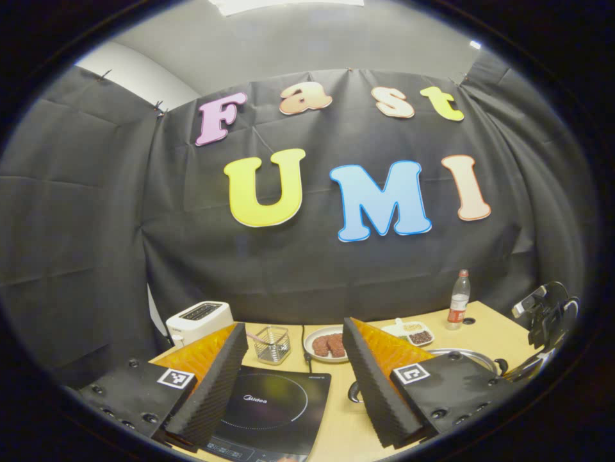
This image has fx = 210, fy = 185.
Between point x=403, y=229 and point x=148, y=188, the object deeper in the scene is point x=148, y=188.
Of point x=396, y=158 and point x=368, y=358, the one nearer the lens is point x=368, y=358.
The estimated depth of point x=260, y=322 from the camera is 81.1 cm.
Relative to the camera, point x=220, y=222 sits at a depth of 81.7 cm.
